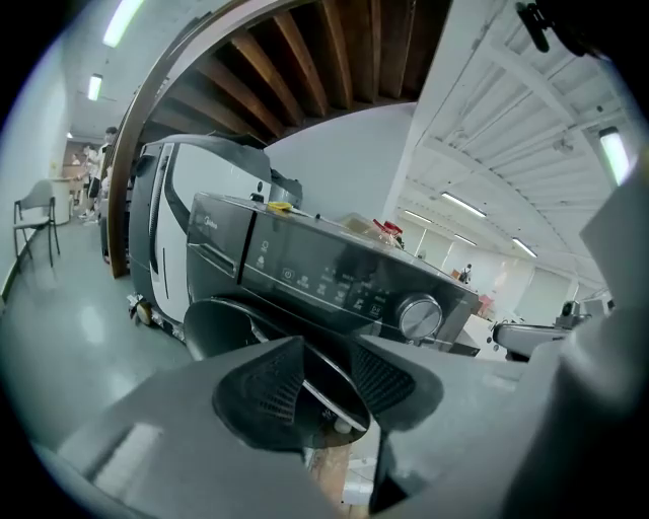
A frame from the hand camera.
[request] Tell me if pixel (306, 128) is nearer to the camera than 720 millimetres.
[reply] no
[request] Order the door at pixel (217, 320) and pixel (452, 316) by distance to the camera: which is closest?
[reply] pixel (452, 316)
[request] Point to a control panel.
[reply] (326, 269)
